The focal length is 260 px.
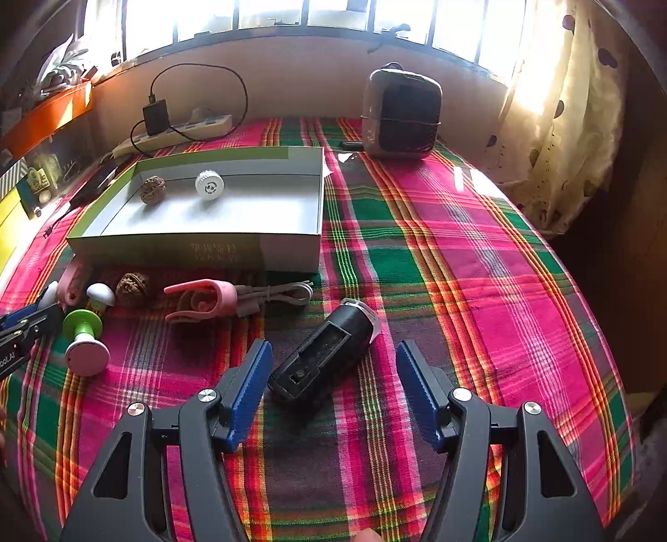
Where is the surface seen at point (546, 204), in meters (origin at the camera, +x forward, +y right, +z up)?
(0.518, 0.613, 0.215)

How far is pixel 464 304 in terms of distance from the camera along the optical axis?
171 mm

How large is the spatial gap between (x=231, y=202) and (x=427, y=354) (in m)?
0.21

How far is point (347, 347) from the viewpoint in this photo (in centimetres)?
12.8

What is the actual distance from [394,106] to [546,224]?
2.041ft

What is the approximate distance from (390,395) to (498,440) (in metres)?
0.07

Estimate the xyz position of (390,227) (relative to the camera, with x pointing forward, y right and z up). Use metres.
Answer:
(0.221, 0.052, 0.047)

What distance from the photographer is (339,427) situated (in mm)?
113

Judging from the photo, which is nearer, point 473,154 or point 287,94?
point 287,94

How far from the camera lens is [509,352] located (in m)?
0.14

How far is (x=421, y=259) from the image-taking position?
0.650ft

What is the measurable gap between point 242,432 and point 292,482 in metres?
0.05

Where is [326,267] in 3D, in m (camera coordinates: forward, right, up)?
(0.183, -0.004, 0.008)

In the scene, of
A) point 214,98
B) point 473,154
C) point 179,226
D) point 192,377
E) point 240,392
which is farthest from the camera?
point 473,154

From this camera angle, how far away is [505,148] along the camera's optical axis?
1.694 ft

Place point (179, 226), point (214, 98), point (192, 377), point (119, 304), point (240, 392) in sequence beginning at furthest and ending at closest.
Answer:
point (214, 98)
point (179, 226)
point (119, 304)
point (192, 377)
point (240, 392)

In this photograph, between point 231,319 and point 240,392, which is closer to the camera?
point 240,392

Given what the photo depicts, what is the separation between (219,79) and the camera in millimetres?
375

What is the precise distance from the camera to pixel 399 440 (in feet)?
0.36

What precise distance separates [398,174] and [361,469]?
31.0 centimetres

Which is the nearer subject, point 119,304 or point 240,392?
point 240,392

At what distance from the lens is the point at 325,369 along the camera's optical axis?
4.66 inches

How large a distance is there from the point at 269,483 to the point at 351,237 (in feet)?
0.60
